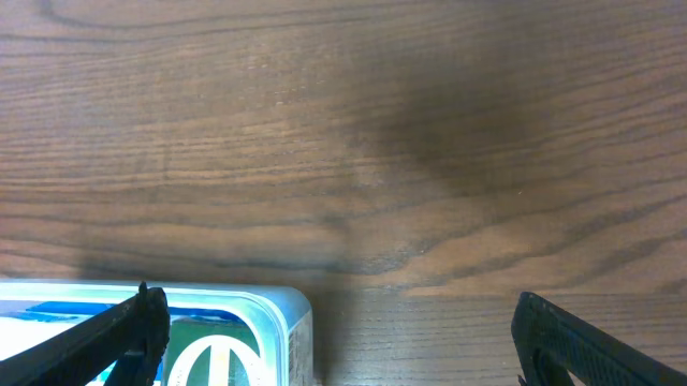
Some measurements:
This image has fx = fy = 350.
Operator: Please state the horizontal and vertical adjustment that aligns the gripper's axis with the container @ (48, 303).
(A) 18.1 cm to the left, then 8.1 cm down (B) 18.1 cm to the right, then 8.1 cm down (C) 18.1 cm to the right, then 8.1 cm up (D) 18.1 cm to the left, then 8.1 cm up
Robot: (A)
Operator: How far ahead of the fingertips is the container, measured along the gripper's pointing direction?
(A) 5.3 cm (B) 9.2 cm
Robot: (B)
